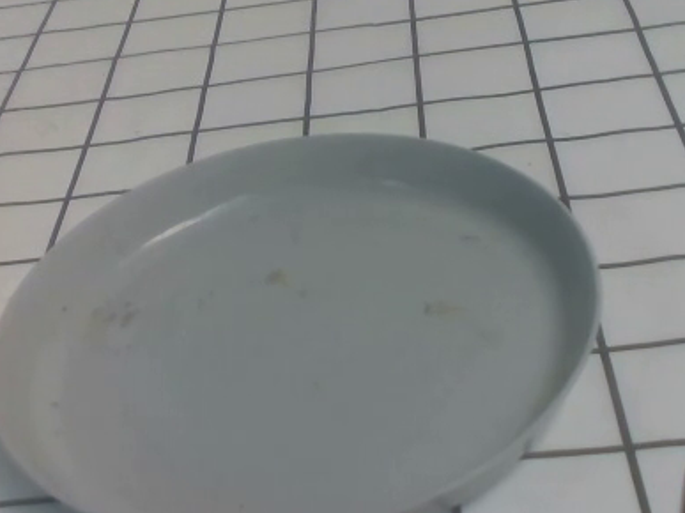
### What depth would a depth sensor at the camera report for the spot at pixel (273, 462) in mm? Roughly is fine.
299 mm

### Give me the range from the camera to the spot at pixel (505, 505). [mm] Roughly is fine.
280 mm

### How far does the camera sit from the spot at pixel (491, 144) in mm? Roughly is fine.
418 mm

